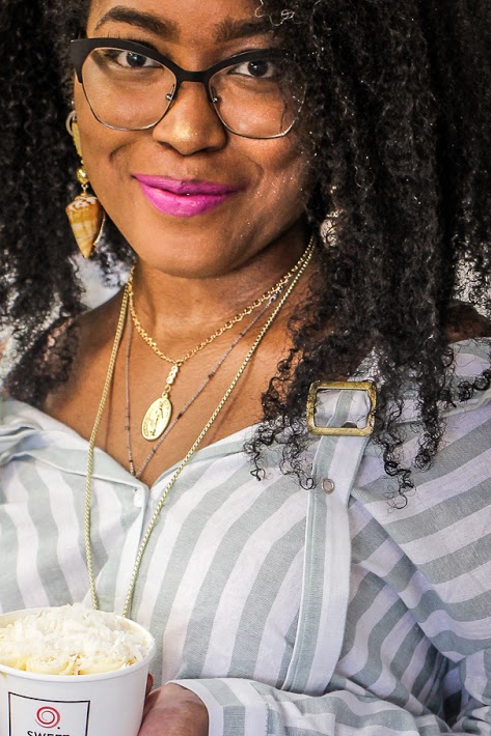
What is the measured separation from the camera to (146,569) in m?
1.45

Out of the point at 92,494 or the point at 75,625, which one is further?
the point at 92,494

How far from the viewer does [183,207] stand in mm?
1448

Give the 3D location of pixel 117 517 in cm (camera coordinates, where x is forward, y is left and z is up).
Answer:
(150, 11, -13)

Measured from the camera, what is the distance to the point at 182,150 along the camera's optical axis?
142 centimetres

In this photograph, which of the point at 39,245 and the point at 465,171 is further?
the point at 39,245

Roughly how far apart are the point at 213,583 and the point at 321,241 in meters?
0.32

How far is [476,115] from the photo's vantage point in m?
1.47

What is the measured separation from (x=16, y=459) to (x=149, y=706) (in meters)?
0.36

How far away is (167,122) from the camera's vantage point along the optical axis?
4.67 ft

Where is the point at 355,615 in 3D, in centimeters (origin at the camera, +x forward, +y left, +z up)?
(139, -9, -20)

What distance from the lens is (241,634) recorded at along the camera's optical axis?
1.39 metres

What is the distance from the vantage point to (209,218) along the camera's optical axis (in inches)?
57.2

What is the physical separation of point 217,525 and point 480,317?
0.29m

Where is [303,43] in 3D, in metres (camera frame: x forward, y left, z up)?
(1.41, -0.05, 0.26)

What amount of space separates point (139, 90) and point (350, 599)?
0.45 m

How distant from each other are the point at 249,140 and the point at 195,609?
1.26ft

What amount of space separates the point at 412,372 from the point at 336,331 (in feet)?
0.27

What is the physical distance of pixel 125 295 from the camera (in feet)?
5.56

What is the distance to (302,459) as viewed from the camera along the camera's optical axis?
1.43m
